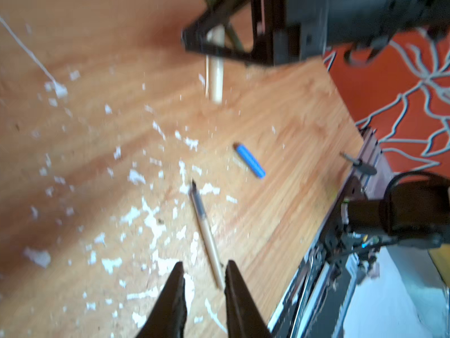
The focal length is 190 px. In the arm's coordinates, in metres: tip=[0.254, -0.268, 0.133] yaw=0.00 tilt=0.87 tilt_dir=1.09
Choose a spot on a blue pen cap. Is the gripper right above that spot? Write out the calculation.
Blue pen cap: pixel (250, 160)
Spot straight below the gripper: (201, 272)
Error right in the picture ≈ 0.137 m
Error up in the picture ≈ 0.100 m
Picture right, in the arm's axes = (cos(yaw), sin(yaw)) = (cos(0.00), sin(0.00)) = (1.000, 0.000)
Picture up, in the arm's axes = (-sin(yaw), cos(yaw)) = (0.000, 1.000)
Move = error right × picture right + error up × picture up = 0.137 × (1.000, 0.000) + 0.100 × (0.000, 1.000) = (0.137, 0.100) m
New position = tip + move = (0.254, -0.268) + (0.137, 0.100) = (0.391, -0.168) m
Distance to move = √(0.137² + 0.100²) = 0.170 m
Lined up (within 0.02 m)? 0.170 ≥ 0.02, so no
